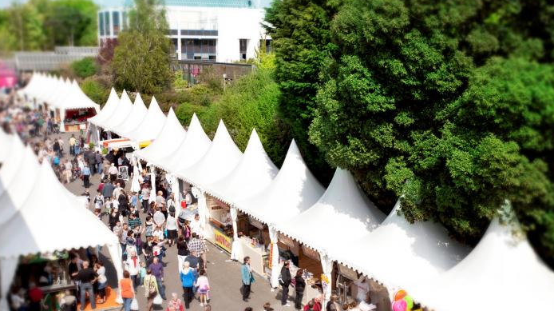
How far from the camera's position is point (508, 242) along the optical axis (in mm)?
10941

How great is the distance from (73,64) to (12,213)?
2563mm

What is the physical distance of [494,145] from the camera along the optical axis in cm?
1118

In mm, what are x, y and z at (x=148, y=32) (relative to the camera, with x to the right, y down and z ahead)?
(-3313, -3179, 16486)

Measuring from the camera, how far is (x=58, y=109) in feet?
37.2

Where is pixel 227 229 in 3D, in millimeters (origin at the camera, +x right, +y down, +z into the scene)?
(-1587, 2400, 20548)

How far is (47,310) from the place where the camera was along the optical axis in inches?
570

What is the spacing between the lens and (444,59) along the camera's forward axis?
12.9 metres

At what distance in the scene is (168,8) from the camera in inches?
837

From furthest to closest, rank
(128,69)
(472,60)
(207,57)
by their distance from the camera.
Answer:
(207,57), (128,69), (472,60)

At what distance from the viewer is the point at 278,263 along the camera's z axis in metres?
17.0

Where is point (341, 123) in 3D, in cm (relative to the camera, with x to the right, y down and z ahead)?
(148, -74, 1466)

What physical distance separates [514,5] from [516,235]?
383 centimetres

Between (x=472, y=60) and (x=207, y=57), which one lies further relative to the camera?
(x=207, y=57)

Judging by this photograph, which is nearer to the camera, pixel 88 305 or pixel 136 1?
pixel 136 1

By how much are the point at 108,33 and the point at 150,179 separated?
49.5ft

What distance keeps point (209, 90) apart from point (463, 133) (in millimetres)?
29808

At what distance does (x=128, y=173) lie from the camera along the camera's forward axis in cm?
2845

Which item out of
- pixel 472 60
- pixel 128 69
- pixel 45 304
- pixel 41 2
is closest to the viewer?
pixel 41 2

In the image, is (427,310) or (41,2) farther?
(427,310)

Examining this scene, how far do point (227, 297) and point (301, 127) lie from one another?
278 inches

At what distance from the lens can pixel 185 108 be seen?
3110 centimetres

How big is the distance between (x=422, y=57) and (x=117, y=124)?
17.4 meters
